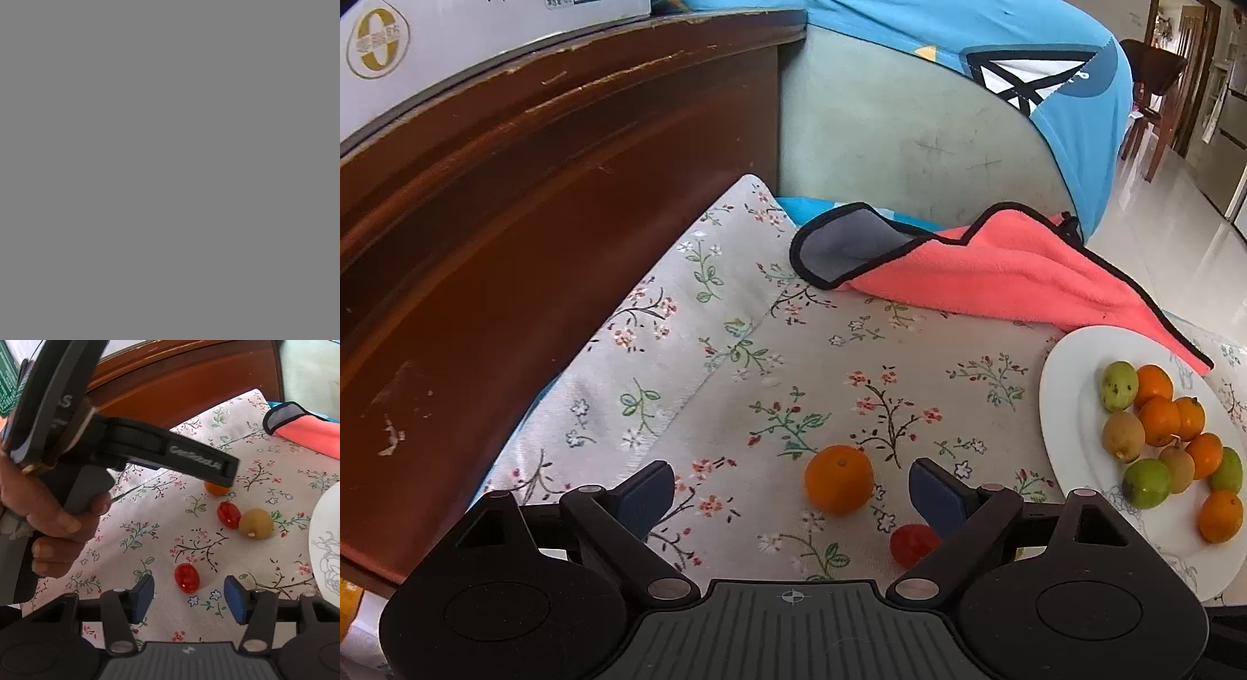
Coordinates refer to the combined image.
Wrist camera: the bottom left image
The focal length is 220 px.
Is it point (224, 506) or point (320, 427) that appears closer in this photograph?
point (224, 506)

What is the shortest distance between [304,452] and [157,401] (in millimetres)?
221

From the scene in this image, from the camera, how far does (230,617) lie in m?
0.153

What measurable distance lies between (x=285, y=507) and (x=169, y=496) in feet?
0.445

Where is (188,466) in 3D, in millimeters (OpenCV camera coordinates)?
(10, -25, 127)

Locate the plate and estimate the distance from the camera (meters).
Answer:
(325, 517), 0.168 meters

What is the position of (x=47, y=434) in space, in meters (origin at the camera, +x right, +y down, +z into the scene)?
(-0.059, -0.037, 0.094)

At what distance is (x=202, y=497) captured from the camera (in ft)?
0.824

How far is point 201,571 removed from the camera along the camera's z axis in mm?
190

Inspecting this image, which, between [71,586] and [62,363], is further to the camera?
[71,586]

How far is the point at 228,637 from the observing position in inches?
5.58

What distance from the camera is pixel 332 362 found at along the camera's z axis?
0.790 ft

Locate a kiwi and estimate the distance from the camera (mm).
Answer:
[256,523], 181 mm

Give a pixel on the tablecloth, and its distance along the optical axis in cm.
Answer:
(161, 541), 22.9 cm

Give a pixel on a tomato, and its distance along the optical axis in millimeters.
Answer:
(228, 514), 203 millimeters

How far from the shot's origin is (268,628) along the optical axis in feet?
0.197

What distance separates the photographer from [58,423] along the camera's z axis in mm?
95

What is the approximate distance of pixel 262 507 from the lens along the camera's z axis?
214 mm

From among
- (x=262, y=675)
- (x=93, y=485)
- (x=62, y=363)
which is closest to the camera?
(x=262, y=675)

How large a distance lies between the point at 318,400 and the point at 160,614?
0.436m

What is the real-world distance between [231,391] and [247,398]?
0.032 m
